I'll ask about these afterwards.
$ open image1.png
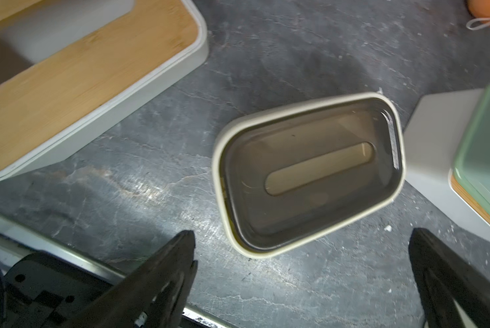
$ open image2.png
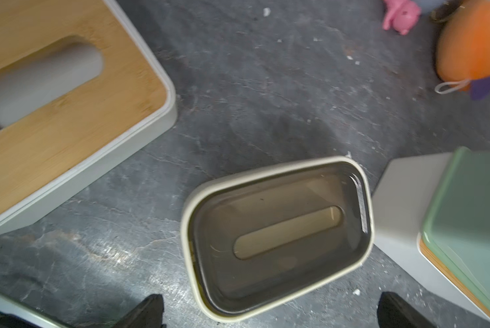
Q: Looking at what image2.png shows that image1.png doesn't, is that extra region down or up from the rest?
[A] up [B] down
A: [A] up
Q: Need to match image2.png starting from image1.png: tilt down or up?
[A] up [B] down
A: [A] up
